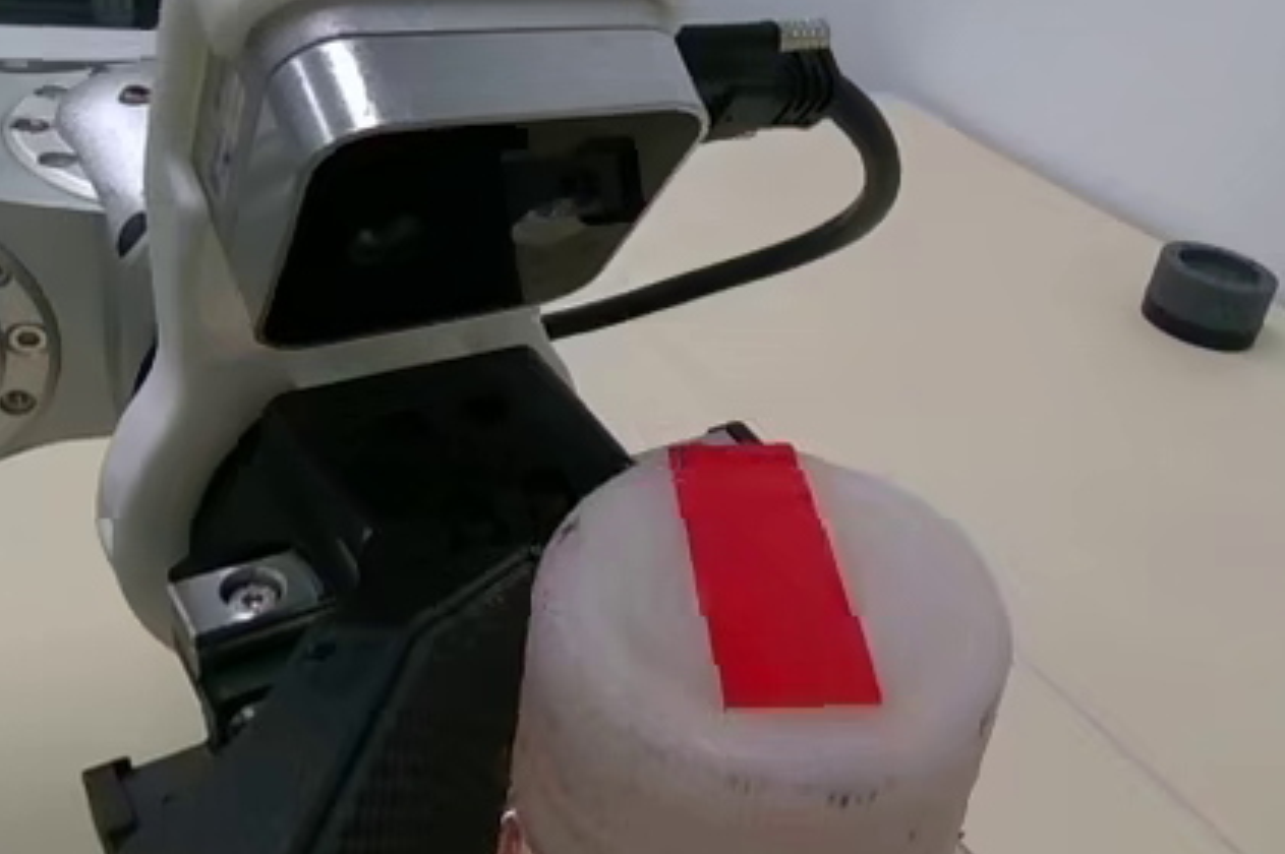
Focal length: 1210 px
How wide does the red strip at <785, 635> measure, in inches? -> I'd estimate 0.5 inches.
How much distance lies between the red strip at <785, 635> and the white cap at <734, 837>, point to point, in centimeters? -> It's about 1.7 centimeters.
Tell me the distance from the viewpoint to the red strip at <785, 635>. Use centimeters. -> Approximately 10.1 centimeters.
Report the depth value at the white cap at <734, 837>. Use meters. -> Its depth is about 0.093 meters.
